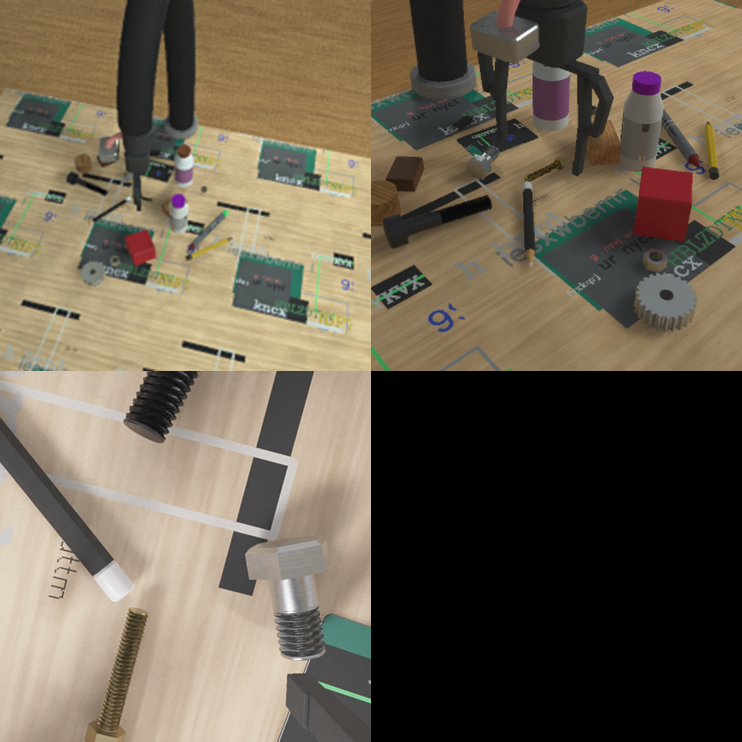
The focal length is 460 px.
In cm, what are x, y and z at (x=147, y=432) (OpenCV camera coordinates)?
(-1.2, -4.0, 14.9)

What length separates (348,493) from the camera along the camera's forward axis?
0.587 ft

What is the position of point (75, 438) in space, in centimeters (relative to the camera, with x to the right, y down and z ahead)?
(-4.0, -4.3, 16.4)

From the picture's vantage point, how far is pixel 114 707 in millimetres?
165

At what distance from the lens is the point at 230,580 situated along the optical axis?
0.577ft

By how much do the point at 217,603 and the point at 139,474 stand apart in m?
0.056

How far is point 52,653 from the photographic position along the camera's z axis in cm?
17.0

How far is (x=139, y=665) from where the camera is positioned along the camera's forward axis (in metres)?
0.174

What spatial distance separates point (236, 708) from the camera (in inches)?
7.10

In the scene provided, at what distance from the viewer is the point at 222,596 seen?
6.93 inches

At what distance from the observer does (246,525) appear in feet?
0.574

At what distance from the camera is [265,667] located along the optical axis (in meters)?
0.180

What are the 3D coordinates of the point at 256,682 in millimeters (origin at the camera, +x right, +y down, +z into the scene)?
(27, 48, 180)

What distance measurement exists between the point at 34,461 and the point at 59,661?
7.4 cm
